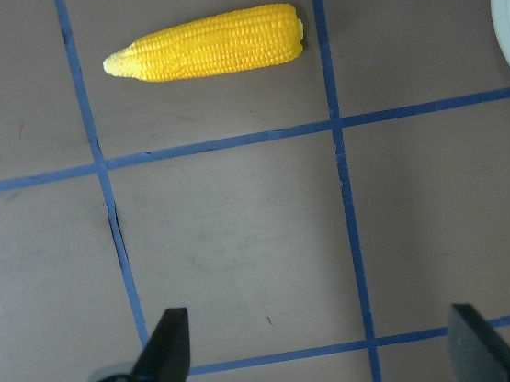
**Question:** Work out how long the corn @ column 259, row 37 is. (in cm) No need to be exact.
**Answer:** It comes to about 18 centimetres.

